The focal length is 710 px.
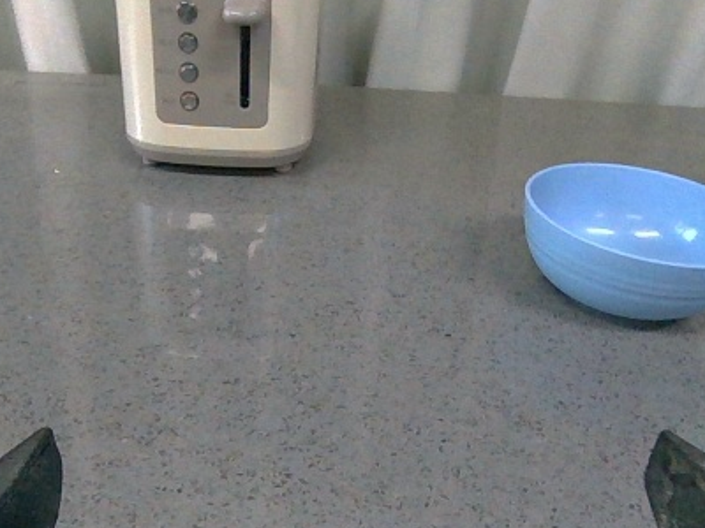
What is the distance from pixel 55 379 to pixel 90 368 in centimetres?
1.8

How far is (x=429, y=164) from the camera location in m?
0.622

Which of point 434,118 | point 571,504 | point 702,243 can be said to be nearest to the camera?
point 571,504

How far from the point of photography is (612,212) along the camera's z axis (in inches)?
19.04

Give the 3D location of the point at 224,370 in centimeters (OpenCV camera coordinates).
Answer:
(-6.4, 5.4, 34.7)

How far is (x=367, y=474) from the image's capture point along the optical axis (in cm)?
29.5

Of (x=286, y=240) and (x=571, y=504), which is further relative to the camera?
(x=286, y=240)

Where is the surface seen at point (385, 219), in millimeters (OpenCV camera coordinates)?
(22, -32, 516)

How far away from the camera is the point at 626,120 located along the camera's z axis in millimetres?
780

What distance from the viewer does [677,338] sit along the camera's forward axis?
16.11 inches

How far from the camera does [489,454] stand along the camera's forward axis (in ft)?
1.027

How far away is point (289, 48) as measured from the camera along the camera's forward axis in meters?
0.506

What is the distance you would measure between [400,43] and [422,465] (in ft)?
1.945

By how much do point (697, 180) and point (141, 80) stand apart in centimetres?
47.4

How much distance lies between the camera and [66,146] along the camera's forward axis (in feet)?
1.959

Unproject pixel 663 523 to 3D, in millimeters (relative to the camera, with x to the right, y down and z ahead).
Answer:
(43, 36, 99)

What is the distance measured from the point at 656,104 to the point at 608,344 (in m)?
0.533

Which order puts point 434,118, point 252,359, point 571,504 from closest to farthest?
1. point 571,504
2. point 252,359
3. point 434,118

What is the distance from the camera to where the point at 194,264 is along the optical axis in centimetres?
43.7

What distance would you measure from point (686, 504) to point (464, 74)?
0.785 metres

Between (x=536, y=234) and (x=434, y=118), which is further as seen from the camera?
(x=434, y=118)

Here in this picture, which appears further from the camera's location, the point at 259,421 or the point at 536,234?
the point at 536,234

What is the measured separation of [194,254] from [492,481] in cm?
24.0
